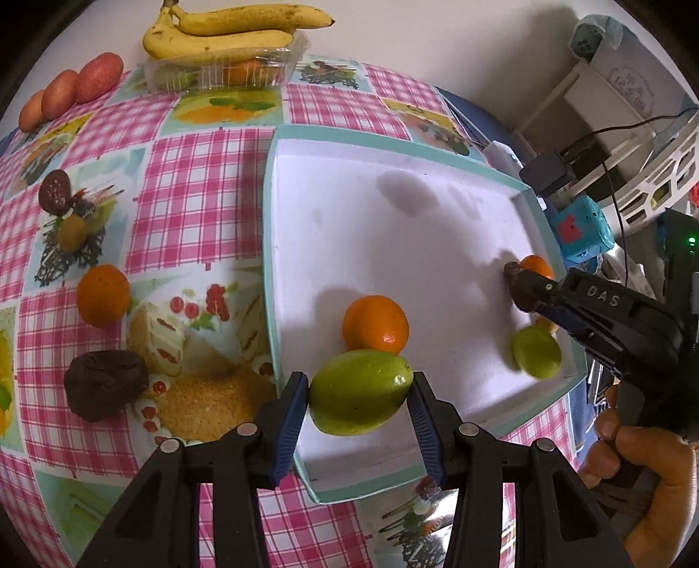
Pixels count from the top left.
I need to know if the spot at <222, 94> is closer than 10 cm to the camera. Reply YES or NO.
NO.
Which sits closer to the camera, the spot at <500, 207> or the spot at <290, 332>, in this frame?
The spot at <290, 332>.
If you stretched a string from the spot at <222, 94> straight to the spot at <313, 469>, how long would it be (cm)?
About 33.7 cm.
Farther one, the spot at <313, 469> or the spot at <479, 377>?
The spot at <479, 377>.
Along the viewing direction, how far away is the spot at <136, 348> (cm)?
About 11.6 cm.
